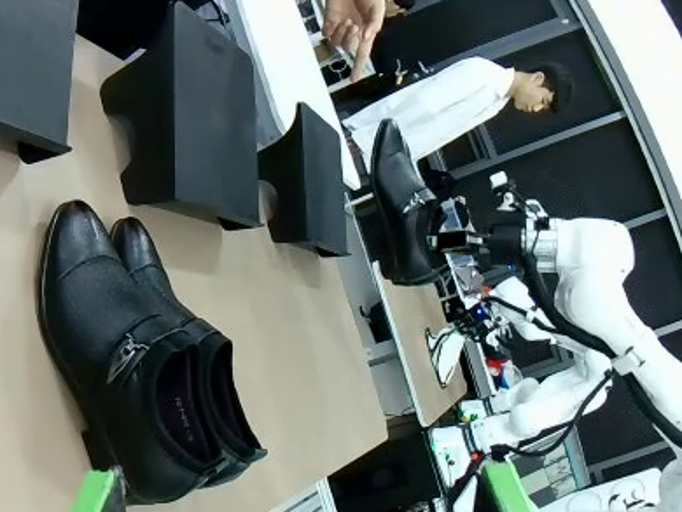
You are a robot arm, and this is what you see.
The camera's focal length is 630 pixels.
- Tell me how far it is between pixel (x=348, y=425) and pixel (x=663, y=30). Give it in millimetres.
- Around 3988 mm, point to point.
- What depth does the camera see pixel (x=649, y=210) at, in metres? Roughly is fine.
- About 4.20 m.
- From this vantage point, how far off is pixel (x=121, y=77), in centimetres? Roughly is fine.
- I'd say 69 cm.
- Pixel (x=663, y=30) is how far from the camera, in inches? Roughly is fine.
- 150 in.
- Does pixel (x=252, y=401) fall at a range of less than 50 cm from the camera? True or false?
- false
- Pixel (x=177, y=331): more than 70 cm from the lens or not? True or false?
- false
